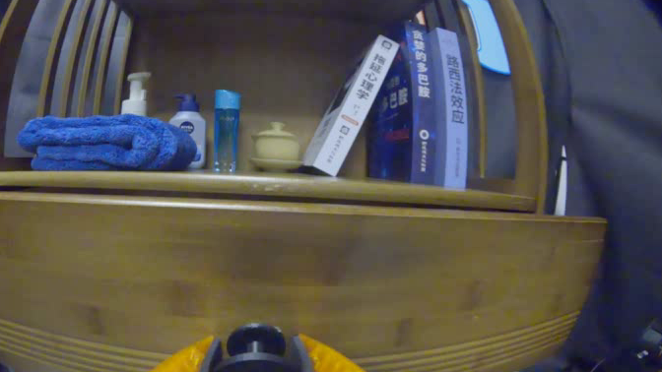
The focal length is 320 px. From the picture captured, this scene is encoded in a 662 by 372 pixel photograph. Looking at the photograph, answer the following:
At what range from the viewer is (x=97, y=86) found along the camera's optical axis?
1.288 ft

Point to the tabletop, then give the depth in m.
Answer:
(261, 186), 0.221 m

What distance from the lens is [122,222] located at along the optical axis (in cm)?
12.0

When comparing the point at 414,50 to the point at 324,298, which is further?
the point at 414,50

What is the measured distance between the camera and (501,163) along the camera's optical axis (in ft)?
1.149

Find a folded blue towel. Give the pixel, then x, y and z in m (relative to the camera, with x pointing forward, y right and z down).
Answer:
(105, 143), at (0.246, -0.205, -0.053)

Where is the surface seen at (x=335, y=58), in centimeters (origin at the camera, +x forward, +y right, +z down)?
(60.0, 2.1, -29.1)

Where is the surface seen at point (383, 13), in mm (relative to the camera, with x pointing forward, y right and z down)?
(549, 126, -391)

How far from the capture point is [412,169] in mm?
420

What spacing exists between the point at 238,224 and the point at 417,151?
1.097 ft

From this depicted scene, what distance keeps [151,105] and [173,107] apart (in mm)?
47

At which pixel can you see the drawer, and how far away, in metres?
(251, 277), 0.135 metres

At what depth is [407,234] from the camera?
152 millimetres

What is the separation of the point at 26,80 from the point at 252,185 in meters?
0.688

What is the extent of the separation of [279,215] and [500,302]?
153 millimetres

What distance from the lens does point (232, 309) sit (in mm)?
133

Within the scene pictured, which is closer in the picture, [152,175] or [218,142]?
[152,175]

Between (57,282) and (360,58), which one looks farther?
(360,58)

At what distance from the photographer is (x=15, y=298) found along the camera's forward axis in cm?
10.3

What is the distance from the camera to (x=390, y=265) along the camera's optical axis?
0.495 ft
